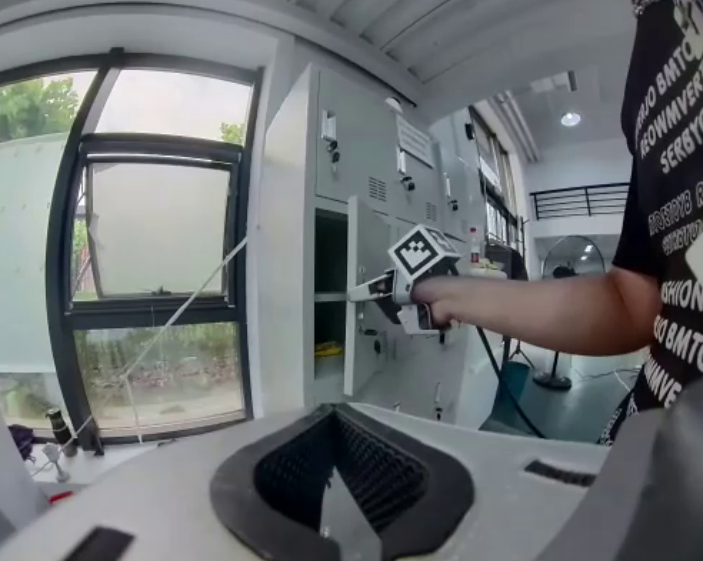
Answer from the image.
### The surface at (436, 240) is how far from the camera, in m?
about 0.317 m

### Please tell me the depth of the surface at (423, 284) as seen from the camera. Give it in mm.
about 321 mm

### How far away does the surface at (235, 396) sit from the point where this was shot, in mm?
about 1047 mm

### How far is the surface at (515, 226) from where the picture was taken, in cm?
about 496.7 cm

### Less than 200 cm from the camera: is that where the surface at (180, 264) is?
yes

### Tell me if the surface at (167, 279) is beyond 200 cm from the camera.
no

